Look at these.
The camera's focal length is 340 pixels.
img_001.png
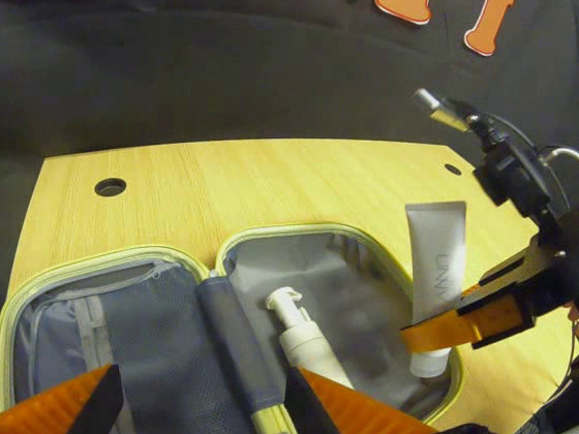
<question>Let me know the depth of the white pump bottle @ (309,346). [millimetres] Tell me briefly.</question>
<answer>About 319mm.</answer>
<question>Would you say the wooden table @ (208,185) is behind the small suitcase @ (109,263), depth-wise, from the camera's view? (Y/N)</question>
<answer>Y</answer>
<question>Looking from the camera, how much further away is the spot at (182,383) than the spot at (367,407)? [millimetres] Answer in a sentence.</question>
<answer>Depth difference is 148mm.</answer>
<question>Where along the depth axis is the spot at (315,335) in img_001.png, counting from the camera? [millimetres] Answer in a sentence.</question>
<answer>It's 332mm away.</answer>
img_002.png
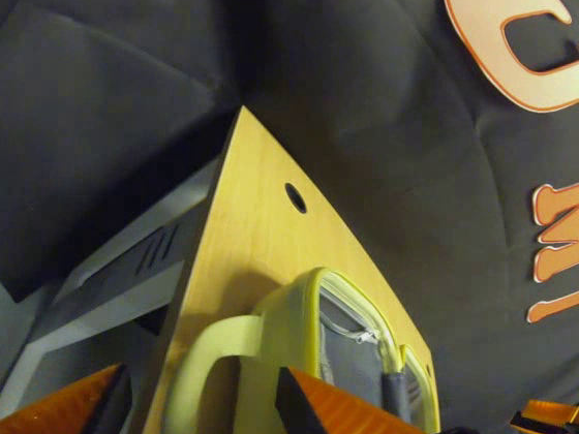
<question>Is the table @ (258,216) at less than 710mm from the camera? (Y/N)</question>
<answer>Y</answer>
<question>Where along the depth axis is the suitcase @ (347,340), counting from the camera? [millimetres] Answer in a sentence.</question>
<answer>It's 315mm away.</answer>
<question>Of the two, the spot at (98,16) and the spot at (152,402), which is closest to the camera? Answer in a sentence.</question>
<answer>The spot at (152,402) is closer.</answer>
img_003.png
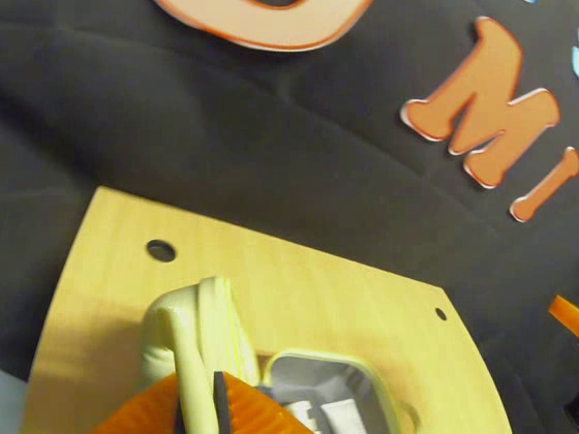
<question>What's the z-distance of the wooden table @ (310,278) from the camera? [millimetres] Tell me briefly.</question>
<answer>748mm, roughly.</answer>
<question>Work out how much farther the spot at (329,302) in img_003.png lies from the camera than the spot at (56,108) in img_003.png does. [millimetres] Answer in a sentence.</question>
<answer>Depth difference is 304mm.</answer>
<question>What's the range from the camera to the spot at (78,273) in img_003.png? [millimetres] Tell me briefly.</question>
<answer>Depth: 415mm.</answer>
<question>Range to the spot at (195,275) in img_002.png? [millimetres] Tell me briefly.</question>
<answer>224mm from the camera.</answer>
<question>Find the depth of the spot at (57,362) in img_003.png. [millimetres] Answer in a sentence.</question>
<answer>I'd estimate 280mm.</answer>
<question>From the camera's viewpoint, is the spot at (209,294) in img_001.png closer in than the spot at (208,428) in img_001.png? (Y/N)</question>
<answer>N</answer>
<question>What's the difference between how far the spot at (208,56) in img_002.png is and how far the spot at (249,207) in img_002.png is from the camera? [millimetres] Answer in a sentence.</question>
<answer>It's 88mm farther away.</answer>
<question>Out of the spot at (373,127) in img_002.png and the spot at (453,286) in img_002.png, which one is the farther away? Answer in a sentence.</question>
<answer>I'd go with the spot at (453,286) in img_002.png.</answer>
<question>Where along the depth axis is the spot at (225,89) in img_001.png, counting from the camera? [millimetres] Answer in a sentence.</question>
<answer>It's 583mm away.</answer>
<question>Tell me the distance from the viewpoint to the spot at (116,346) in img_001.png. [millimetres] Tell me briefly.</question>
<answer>Around 268mm.</answer>
